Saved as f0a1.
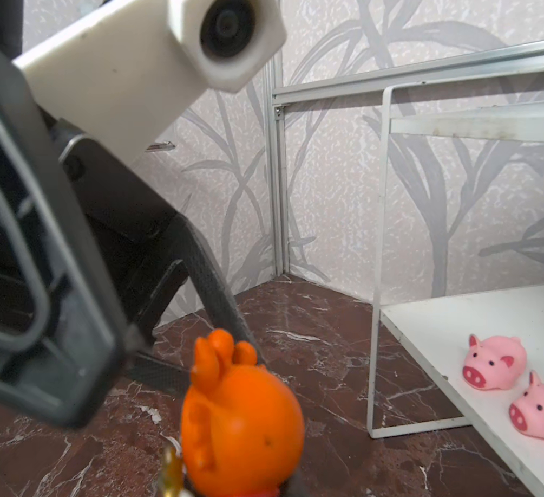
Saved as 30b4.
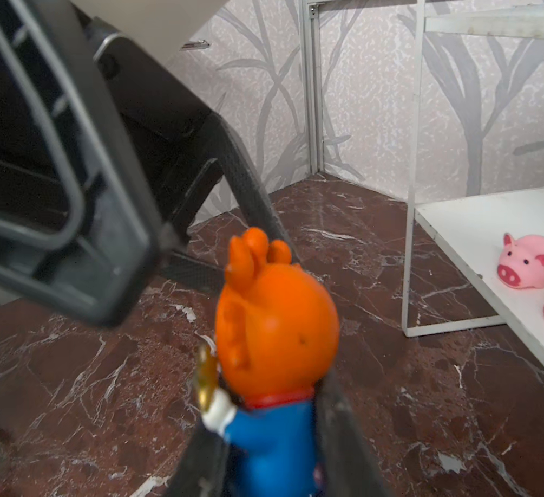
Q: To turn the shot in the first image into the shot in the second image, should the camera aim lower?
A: Yes
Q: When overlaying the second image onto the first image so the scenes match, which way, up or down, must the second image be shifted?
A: Down
